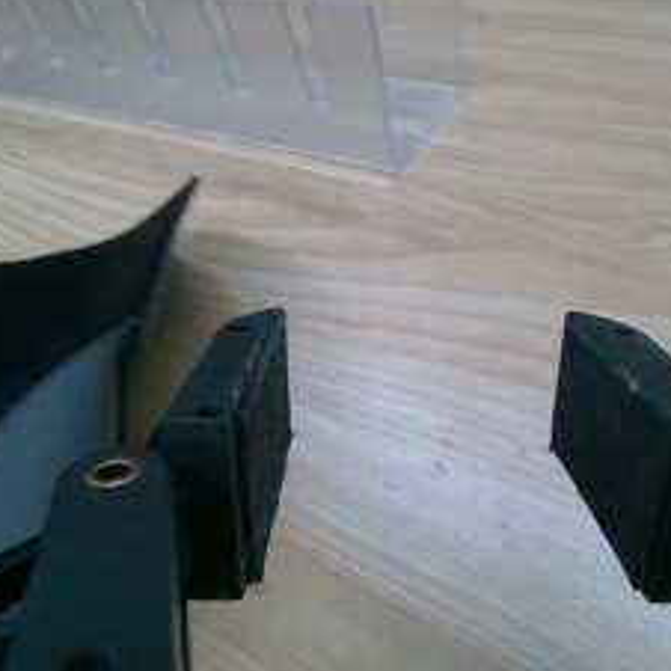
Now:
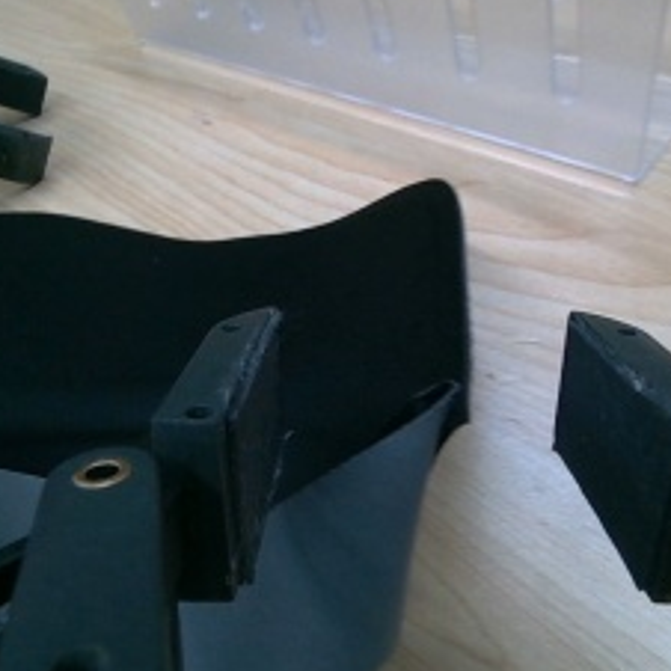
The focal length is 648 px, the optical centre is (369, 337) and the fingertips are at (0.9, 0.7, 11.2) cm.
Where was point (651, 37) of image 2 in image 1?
[369, 45]
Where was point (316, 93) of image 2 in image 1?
[124, 121]
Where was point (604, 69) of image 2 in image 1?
[343, 76]
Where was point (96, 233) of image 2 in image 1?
out of view
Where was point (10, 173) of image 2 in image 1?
out of view
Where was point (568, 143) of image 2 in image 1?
[335, 144]
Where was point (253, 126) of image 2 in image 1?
[62, 155]
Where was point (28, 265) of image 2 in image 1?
out of view
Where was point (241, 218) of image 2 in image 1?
[46, 238]
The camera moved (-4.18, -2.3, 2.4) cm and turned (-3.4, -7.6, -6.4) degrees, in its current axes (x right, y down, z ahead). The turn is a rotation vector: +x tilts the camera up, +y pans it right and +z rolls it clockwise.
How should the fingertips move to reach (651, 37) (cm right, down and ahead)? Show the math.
In image 1: (369, 45)
Lens distortion: small
Corrected for the turn = (369, 45) rotated by (3.4, 7.6, 6.4) degrees = (493, 0)
Shift in x = 493 - 651 = -158 px
Pixels from centre = 493 - 369 = 124 px
Depth = (focal length * move right - pixels from centre * move ahead) / shift = (648 * (-4.18) - 124 * 2.4) / (-158) = (-2708.64 - 297.6) / (-158) = -3006.24 / (-158) = 19.0 cm
Right of the camera ≈ 8.4 cm
Down from the camera ≈ -9.0 cm
From the fingertips = (right, down, depth) - fingertips = (8.4, -9.0, 19.0) - (0.9, 0.7, 11.2) = (7.5, -9.7, 7.8) cm
Would the fingertips close on that exact spot? no
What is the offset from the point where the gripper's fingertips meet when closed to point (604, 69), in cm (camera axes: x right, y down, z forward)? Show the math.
In image 1: (343, 76)
Lens distortion: small
Corrected for the turn = (343, 76) rotated by (3.4, 7.6, 6.4) degrees = (462, 32)
Shift in x = 462 - 604 = -142 px
Pixels from centre = 462 - 369 = 93 px
Depth = (focal length * move right - pixels from centre * move ahead) / shift = (648 * (-4.18) - 93 * 2.4) / (-142) = (-2708.64 - 223.2) / (-142) = -2931.84 / (-142) = 20.6 cm
Right of the camera = (x - centre x) * depth / focal length = (604 - 369) * 20.6 / 648 = 7.5 cm
Down from the camera = (y - centre y) * depth / focal length = (69 - 337) * 20.6 / 648 = -8.5 cm
From the fingertips = (right, down, depth) - fingertips = (7.5, -8.5, 20.6) - (0.9, 0.7, 11.2) = (6.6, -9.2, 9.4) cm
Would the fingertips close on that exact spot? no
